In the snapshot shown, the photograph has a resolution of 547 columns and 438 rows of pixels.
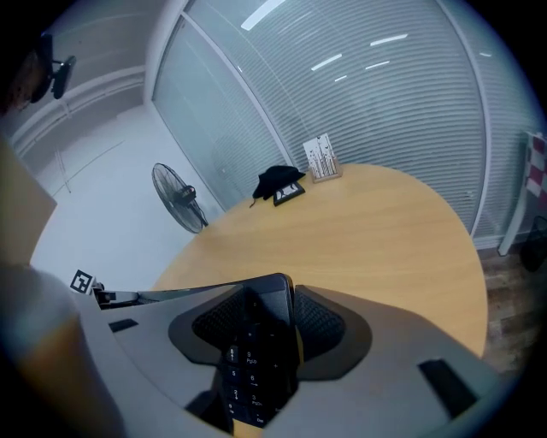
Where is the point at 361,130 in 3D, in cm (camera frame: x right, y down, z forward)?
(39.8, -40.7, 44.4)

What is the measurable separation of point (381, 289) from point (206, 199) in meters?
1.59

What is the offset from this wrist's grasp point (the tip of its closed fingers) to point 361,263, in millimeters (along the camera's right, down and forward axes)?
(119, 0, 32)

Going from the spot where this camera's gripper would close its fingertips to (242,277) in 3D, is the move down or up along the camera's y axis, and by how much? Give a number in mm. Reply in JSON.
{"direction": "down", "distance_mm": 55}

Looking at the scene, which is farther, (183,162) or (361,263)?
(183,162)

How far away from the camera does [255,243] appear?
31.2 centimetres

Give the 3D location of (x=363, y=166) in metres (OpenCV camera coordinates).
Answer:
(0.286, -0.171, 0.340)

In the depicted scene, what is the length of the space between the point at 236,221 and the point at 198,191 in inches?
43.59

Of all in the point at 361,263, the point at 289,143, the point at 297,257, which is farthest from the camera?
the point at 289,143

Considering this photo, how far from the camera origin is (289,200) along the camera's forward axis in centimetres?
42.0

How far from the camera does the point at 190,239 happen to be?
4.379ft

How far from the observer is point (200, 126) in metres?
0.85

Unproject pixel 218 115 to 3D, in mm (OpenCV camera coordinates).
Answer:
(-380, -746, 723)

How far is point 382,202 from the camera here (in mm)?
191

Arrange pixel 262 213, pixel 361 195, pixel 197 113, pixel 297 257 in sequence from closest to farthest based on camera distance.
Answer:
pixel 297 257, pixel 361 195, pixel 262 213, pixel 197 113

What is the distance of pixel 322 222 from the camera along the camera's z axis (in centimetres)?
24.4

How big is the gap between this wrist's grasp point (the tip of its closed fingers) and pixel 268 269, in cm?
11.4

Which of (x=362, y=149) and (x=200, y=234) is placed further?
(x=200, y=234)

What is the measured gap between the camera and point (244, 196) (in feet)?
3.88

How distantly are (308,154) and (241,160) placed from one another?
0.67 m

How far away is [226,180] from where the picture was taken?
45.65 inches

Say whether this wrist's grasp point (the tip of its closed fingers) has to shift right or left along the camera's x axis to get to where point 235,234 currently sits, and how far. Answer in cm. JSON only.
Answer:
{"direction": "left", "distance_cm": 11.7}

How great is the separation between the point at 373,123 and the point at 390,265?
2.056 ft

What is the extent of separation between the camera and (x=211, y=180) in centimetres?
127.3

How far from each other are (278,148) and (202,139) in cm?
74.5

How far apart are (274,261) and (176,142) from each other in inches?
67.40

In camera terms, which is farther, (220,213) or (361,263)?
(220,213)
